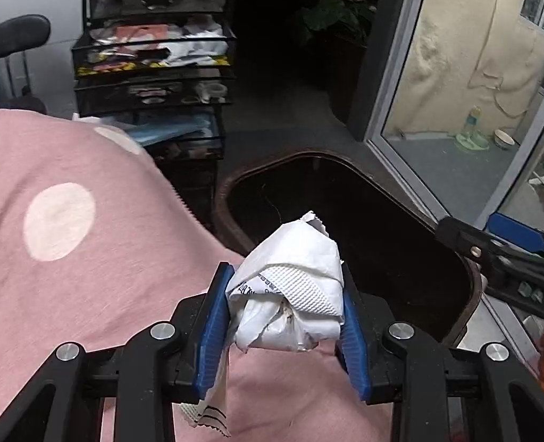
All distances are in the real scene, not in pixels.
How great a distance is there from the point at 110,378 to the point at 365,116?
5.720 ft

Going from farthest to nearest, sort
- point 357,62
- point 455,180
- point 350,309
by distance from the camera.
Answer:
point 357,62 > point 455,180 > point 350,309

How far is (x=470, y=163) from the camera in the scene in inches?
65.53

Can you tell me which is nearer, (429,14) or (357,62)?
(429,14)

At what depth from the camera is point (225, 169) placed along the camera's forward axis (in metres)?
1.443

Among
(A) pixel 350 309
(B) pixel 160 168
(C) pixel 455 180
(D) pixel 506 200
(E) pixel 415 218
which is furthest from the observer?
(C) pixel 455 180

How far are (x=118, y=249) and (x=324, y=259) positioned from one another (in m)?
0.165

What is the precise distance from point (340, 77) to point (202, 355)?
7.025ft

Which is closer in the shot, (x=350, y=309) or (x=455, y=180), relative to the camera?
(x=350, y=309)

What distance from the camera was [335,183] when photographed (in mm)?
455

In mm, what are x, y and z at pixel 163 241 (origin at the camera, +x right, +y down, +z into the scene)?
(-79, 16, 231)

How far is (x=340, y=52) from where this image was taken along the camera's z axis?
1845mm

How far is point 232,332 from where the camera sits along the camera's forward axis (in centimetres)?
10.5

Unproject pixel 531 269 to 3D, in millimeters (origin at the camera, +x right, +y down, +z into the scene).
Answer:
(126, 28, 122)

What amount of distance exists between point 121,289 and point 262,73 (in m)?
2.464

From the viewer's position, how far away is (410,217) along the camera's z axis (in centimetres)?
38.1

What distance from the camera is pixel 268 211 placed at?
453mm

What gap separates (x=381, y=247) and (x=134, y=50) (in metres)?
0.558

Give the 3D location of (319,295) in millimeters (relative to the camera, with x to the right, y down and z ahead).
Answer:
(14, 22, 95)

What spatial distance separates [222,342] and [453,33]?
182.3cm

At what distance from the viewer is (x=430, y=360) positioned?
6.7 centimetres

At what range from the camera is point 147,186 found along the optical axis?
28.3 cm

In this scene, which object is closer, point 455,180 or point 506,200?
point 506,200
